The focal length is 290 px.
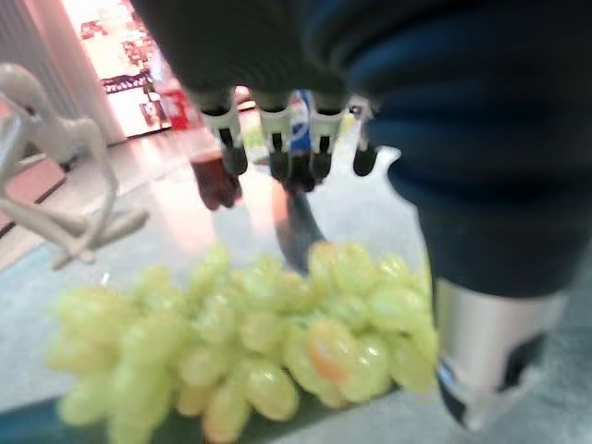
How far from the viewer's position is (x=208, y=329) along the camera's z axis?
0.147 metres

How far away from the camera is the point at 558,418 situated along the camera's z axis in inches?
4.95

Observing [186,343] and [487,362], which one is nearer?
[487,362]

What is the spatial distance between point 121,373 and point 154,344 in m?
0.020

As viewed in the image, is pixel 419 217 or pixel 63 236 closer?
pixel 419 217

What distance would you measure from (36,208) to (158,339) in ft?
0.938

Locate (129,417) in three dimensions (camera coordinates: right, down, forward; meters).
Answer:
(-0.083, 0.086, 0.141)

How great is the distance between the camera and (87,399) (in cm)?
14.3

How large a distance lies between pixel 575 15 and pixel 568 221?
0.092 ft

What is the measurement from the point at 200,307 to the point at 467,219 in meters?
0.145

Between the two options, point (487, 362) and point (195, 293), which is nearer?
point (487, 362)

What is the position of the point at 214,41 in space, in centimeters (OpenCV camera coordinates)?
(-2.1, -4.9, 7.1)

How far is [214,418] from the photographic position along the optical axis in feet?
0.469

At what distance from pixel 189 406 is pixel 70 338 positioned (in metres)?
0.066

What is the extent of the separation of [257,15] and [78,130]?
0.352m

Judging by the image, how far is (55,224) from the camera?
0.316m

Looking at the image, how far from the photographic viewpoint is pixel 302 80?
85mm

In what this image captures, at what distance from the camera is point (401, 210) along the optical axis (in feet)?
1.034

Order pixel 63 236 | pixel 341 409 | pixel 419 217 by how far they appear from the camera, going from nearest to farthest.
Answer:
pixel 419 217, pixel 341 409, pixel 63 236

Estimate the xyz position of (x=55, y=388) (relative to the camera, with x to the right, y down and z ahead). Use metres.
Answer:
(-0.168, 0.102, 0.198)

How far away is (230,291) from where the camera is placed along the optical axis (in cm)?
16.3

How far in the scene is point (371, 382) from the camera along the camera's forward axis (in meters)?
0.136

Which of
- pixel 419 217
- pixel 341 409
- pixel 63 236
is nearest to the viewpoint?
pixel 419 217
